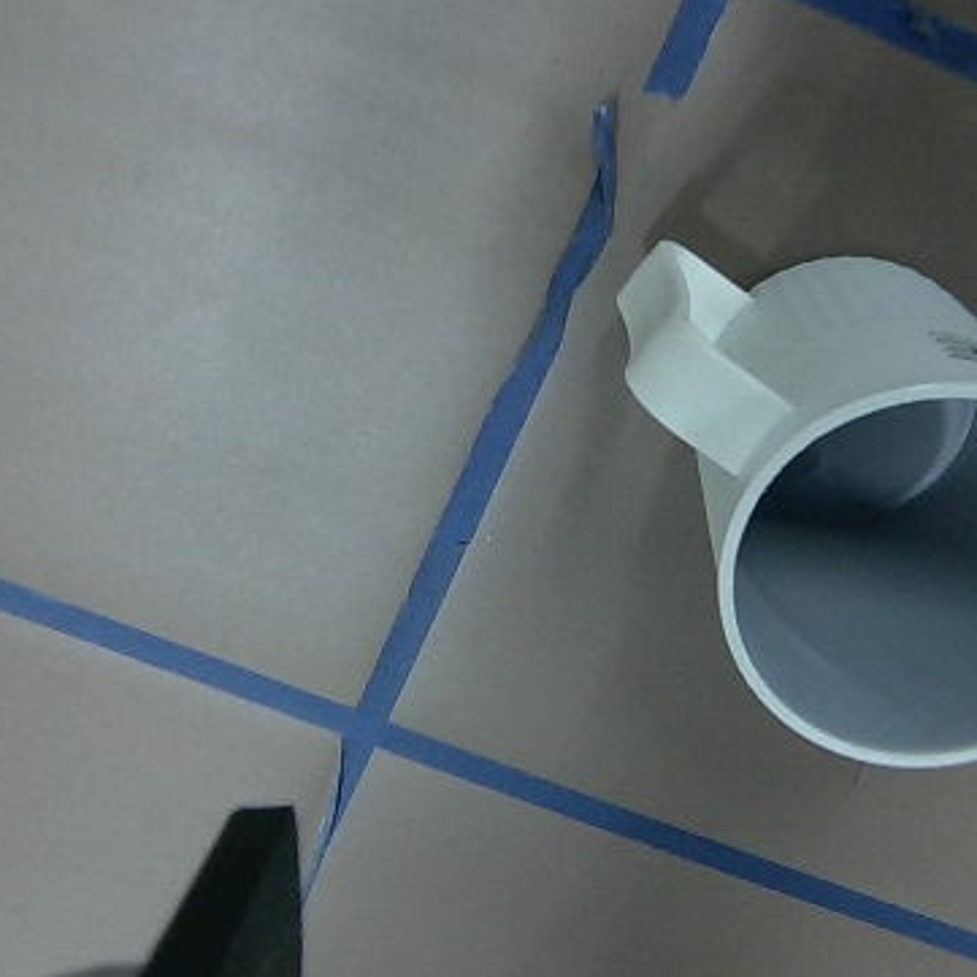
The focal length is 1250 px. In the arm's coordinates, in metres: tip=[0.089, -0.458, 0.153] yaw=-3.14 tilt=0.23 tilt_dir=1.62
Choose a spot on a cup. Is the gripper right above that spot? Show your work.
Cup: pixel (937, 545)
Going straight down, the gripper lands at: (618, 380)
Gap right in the image ≈ 0.078 m
Gap up in the image ≈ -0.037 m
Image right, in the arm's axes = (cos(yaw), sin(yaw)) = (cos(-3.14), sin(-3.14)) = (-1.000, -0.002)
Image up, in the arm's axes = (-sin(yaw), cos(yaw)) = (0.002, -1.000)
Move = gap right × image right + gap up × image up = 0.078 × (-1.000, -0.002) + (-0.037) × (0.002, -1.000) = (-0.078, 0.037) m
Goal = tip + move = (0.089, -0.458) + (-0.078, 0.037) = (0.011, -0.421) m
Distance to move = √((-0.078)² + 0.037²) = 0.086 m
Lined up (within 0.02 m)? 0.086 ≥ 0.02, so no
